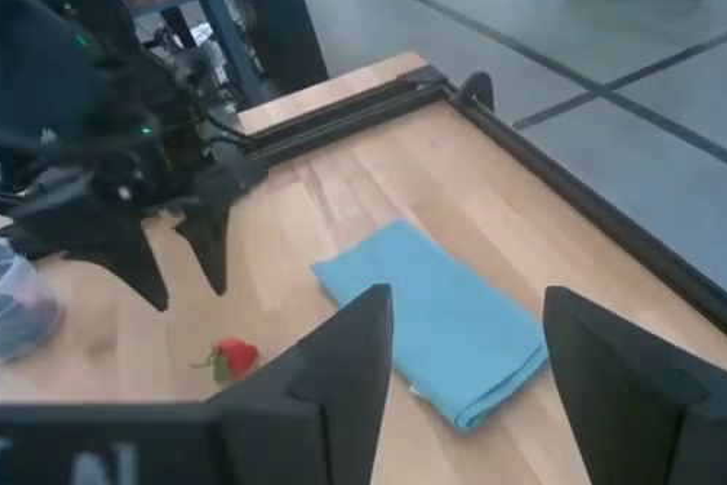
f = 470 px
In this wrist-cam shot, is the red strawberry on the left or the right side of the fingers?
The red strawberry? left.
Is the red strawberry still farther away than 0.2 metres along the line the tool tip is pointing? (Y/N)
Y.
